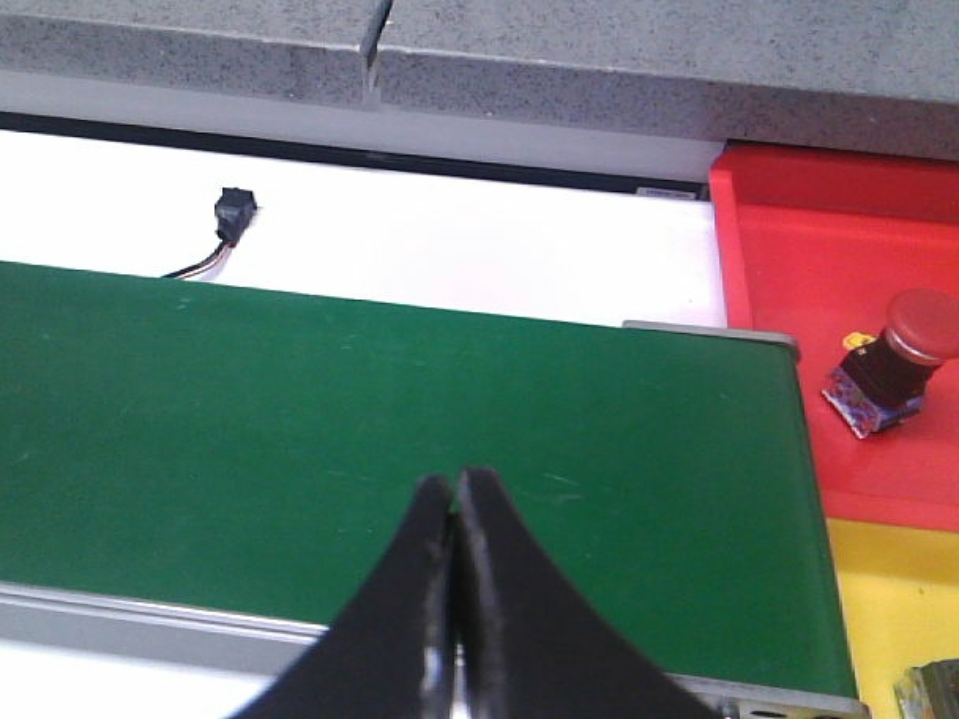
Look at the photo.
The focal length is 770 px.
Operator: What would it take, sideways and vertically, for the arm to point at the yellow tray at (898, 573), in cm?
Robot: 19.6 centimeters right, then 15.6 centimeters down
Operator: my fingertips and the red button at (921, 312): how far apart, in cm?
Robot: Around 31.8 centimeters
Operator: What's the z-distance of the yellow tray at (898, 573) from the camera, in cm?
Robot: Around 34.9 centimeters
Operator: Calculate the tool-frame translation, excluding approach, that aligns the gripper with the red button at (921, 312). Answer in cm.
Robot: 20.8 centimeters right, then 4.9 centimeters down
